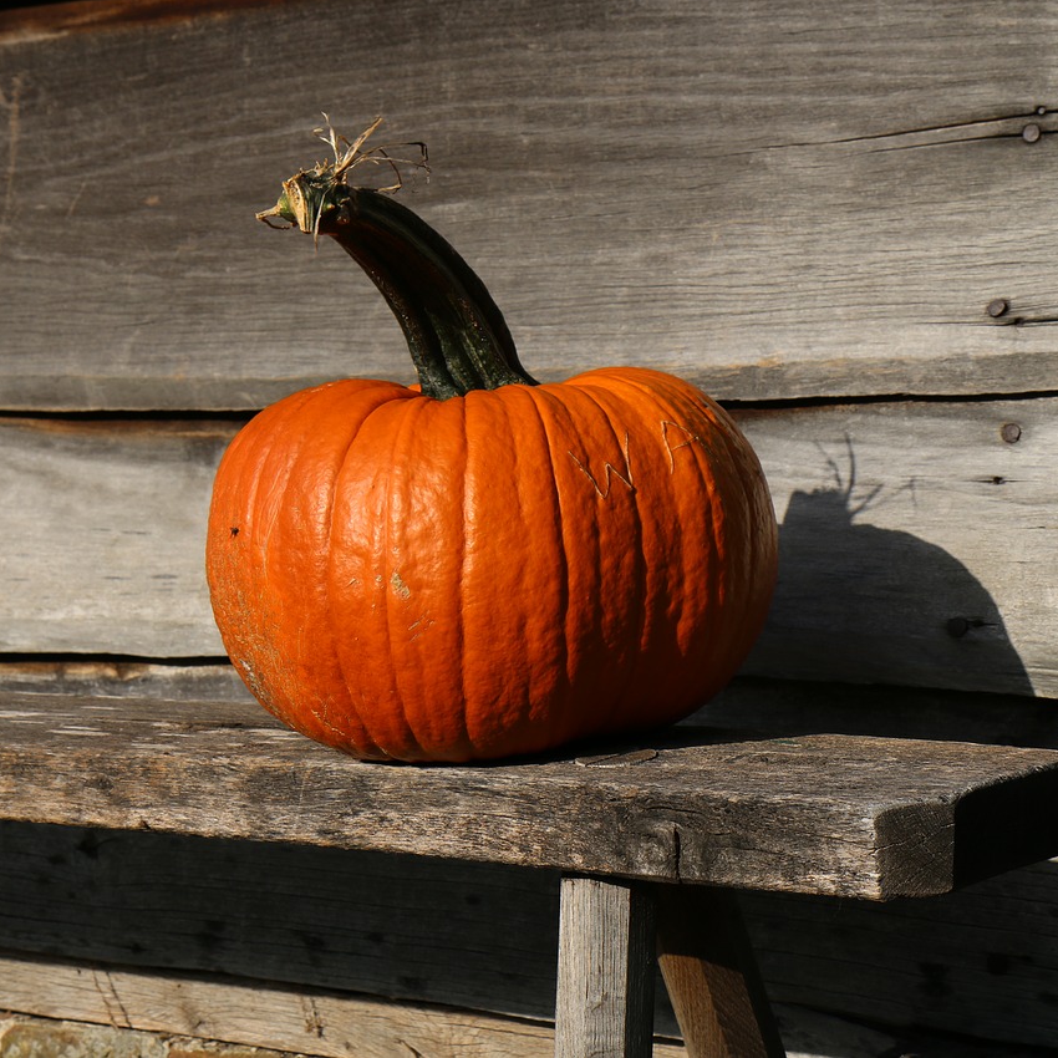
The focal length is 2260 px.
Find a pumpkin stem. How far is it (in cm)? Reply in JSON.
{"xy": [407, 278], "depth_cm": 115.9}
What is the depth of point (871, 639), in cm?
132.5
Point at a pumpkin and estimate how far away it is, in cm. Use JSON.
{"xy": [479, 529], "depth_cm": 110.2}
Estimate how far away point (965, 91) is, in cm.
129.5
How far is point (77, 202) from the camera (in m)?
1.58
